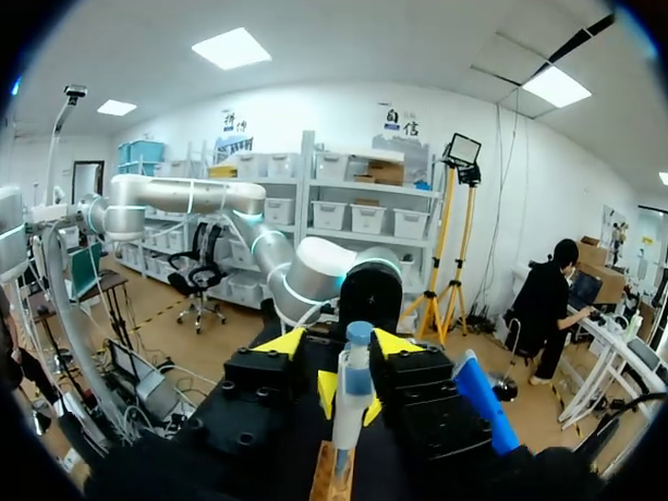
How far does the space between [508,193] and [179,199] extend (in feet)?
9.411

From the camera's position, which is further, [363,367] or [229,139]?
[229,139]

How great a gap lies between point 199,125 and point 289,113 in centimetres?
139.5

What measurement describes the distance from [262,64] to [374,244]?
2.262 m

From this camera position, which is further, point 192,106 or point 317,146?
point 192,106

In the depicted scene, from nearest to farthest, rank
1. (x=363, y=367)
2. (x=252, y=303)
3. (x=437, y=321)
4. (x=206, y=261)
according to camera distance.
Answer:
1. (x=363, y=367)
2. (x=437, y=321)
3. (x=206, y=261)
4. (x=252, y=303)

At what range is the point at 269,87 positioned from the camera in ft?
7.255

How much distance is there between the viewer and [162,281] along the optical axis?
2.631m

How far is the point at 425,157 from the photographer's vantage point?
83.06 inches

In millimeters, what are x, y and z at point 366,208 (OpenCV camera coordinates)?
(262, -338, 1820)

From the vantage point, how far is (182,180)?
1.711 ft

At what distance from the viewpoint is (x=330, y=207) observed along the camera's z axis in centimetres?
187.4

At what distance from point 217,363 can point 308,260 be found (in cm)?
162.4

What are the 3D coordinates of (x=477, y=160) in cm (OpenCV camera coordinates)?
(155.4, -97.4, 200.0)

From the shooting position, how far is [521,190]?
1.956 meters

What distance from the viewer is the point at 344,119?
2.170 meters

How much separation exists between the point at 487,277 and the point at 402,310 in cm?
116.2

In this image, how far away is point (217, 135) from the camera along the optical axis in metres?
2.449

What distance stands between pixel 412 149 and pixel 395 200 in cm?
58.9

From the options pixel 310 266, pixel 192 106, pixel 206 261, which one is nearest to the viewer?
pixel 310 266

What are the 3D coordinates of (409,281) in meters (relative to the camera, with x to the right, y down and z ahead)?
(0.696, 0.289, 2.042)

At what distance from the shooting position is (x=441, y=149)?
6.760 ft
